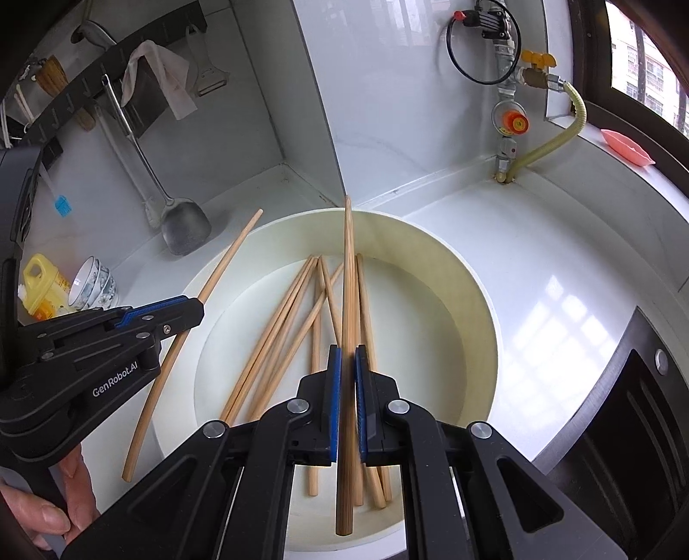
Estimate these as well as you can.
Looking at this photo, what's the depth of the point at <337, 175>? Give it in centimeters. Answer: 29.3 cm
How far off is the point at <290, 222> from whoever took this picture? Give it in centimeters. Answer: 27.2 cm
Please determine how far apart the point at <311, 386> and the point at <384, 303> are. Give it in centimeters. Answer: 16.9 cm
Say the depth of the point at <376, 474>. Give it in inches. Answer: 6.2 in
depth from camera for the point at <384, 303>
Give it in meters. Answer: 0.251 m
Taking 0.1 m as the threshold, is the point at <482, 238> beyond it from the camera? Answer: yes
